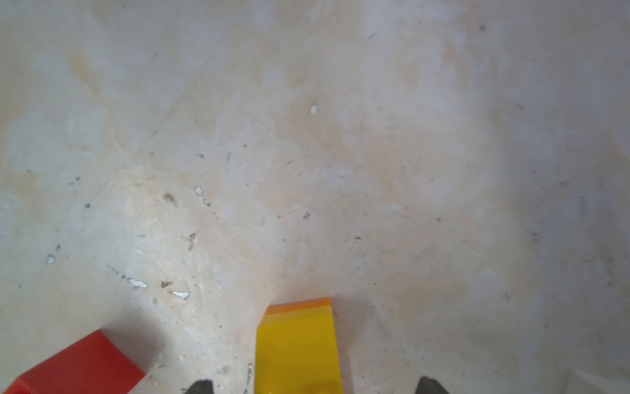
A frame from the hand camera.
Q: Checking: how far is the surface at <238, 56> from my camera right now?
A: Roughly 0.129 meters
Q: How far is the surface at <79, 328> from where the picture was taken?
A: Roughly 0.134 meters
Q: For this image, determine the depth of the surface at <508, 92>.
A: Roughly 0.126 meters
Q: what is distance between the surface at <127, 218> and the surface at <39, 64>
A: Roughly 0.073 meters
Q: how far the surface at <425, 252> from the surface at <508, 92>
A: Roughly 0.074 meters
